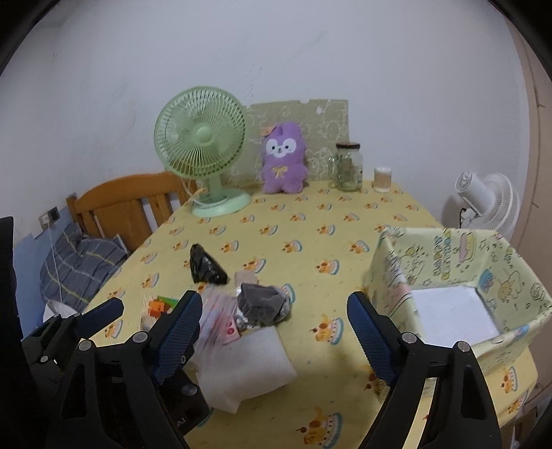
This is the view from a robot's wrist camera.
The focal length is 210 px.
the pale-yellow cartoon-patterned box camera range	20.8 cm
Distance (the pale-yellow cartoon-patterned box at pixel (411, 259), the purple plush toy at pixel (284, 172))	45.0 cm
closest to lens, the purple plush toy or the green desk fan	the green desk fan
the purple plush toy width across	12.3 cm
